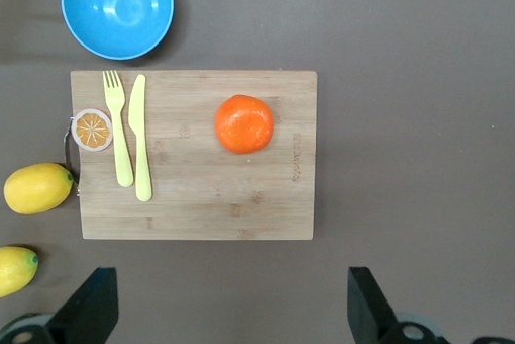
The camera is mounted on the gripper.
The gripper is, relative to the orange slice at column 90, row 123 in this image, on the right.
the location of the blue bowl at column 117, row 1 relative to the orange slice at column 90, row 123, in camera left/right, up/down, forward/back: 4.4 cm to the right, 15.8 cm up and 2.0 cm back
